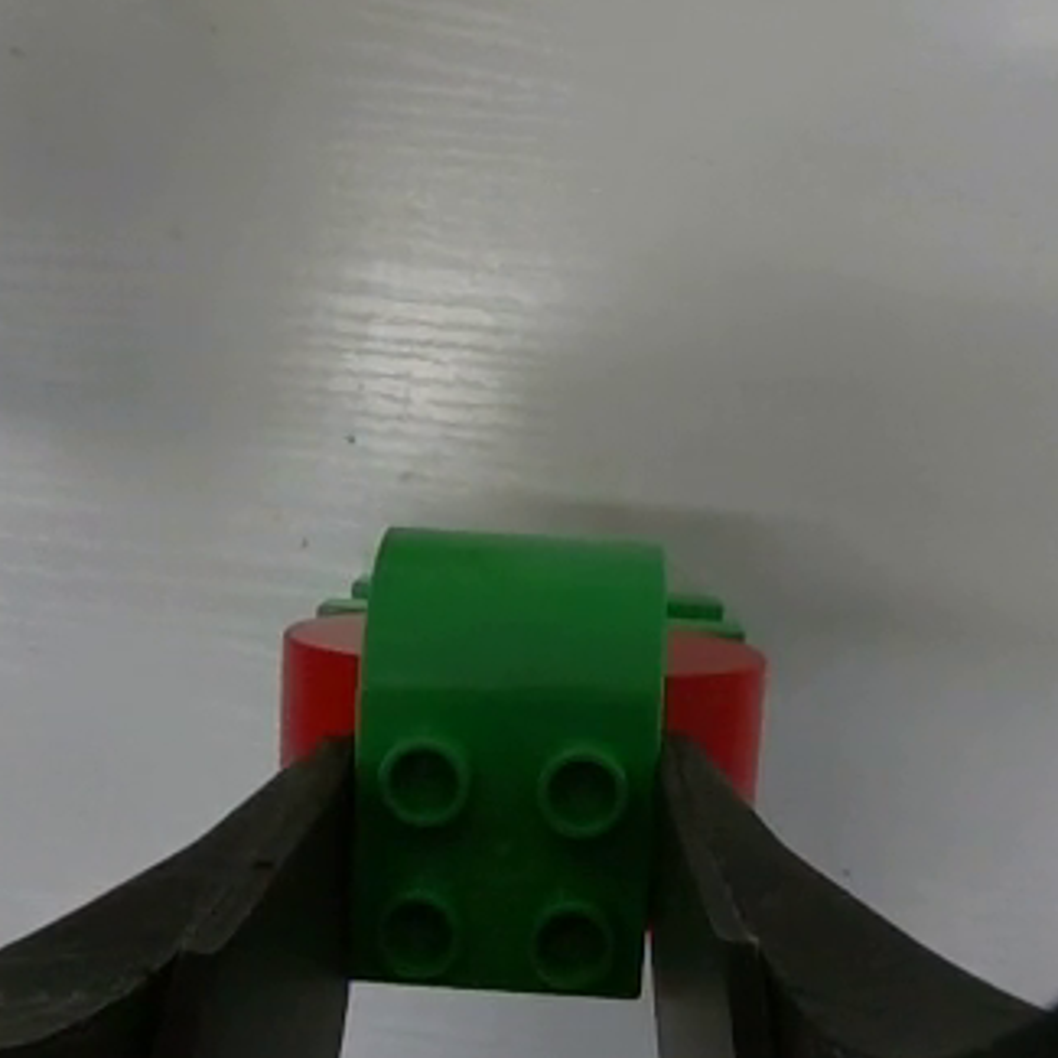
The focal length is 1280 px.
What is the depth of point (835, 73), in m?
0.211
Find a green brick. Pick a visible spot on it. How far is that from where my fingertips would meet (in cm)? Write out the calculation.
Where the fingertips would meet: at (502, 767), depth ≈ 14.9 cm
Green brick: at (512, 646), depth ≈ 13.2 cm
Ahead = object depth − fingertip depth = 13.2 − 14.9 = -1.7 cm
Right of the fingertips ≈ 0.2 cm
Down from the fingertips ≈ -1.5 cm
Straight-line distance = √(ahead² + right² + down²) = √((-1.7)² + 0.2² + (-1.5)²) = 2.3 cm
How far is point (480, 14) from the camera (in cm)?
21.0
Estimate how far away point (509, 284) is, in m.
0.217
